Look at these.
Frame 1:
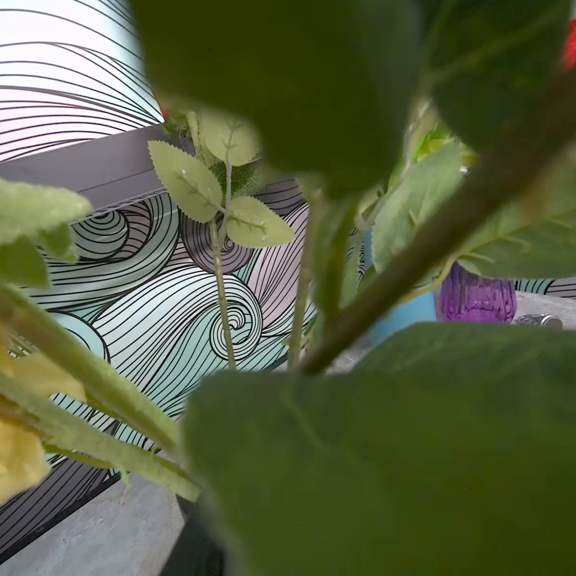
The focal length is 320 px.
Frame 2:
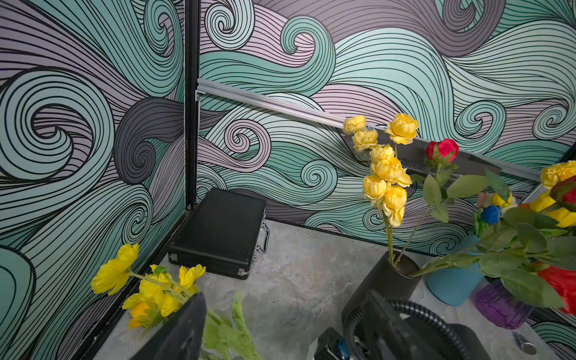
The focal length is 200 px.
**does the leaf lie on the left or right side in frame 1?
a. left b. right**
a

